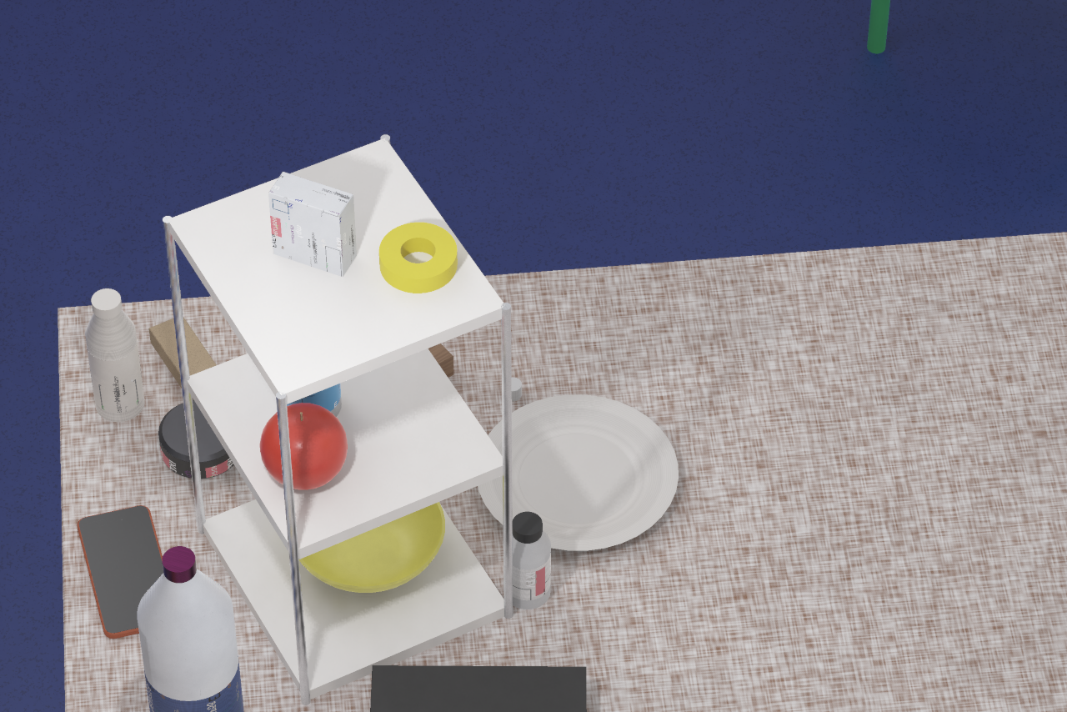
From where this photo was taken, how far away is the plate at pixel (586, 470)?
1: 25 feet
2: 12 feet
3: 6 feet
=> 2
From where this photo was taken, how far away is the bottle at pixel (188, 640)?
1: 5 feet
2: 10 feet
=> 2
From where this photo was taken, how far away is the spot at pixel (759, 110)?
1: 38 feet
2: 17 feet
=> 2
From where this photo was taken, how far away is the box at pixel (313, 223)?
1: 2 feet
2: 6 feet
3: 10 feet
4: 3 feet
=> 3
